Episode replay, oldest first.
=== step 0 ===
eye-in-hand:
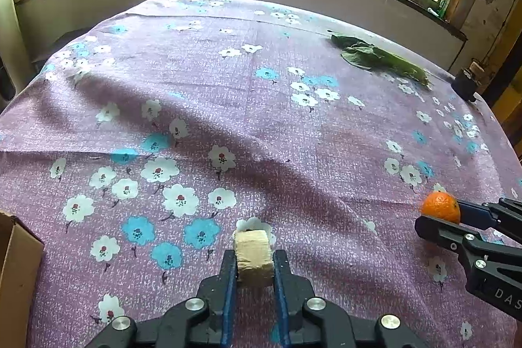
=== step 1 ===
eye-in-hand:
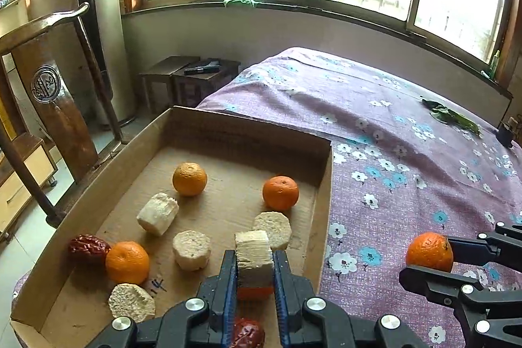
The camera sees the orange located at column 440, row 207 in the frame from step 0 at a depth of 14 cm.
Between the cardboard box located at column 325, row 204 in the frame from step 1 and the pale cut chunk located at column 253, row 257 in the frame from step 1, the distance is 12 cm.
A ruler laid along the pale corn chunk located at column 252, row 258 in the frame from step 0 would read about 3 cm.
